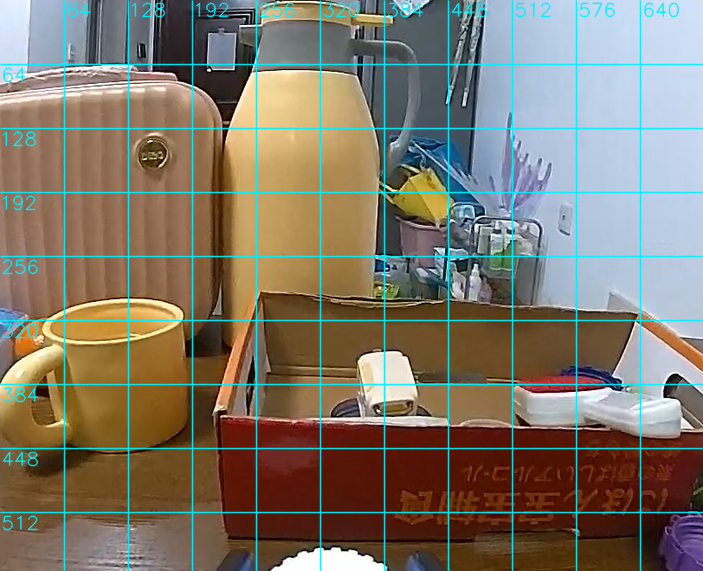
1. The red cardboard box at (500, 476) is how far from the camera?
about 0.30 m
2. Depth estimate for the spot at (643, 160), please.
about 1.50 m
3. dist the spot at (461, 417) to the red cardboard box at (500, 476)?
about 0.17 m
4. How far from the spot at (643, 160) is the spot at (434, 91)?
about 1.68 m
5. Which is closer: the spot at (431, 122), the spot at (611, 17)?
the spot at (611, 17)
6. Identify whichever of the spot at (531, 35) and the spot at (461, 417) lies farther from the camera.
the spot at (531, 35)
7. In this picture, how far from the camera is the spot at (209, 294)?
about 0.55 m
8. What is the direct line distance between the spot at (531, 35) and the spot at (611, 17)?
about 0.70 m
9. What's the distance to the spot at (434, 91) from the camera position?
about 3.03 m
